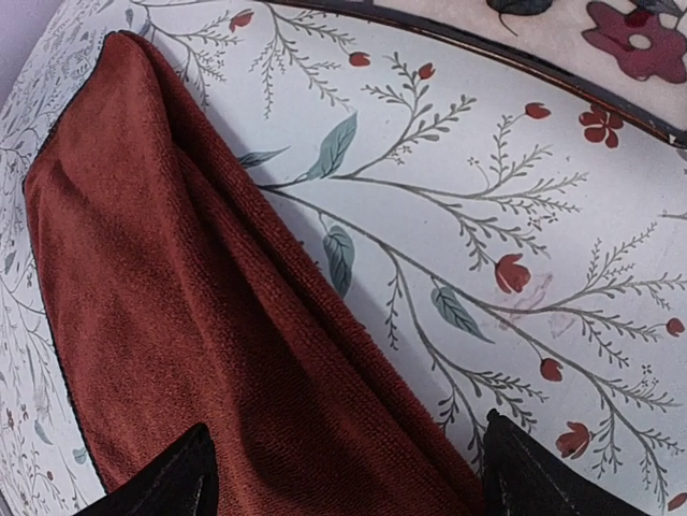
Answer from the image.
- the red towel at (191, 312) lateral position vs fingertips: left: 57 mm
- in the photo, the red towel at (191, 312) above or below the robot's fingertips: above
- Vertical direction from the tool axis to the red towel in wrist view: up
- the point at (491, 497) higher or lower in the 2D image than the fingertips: lower
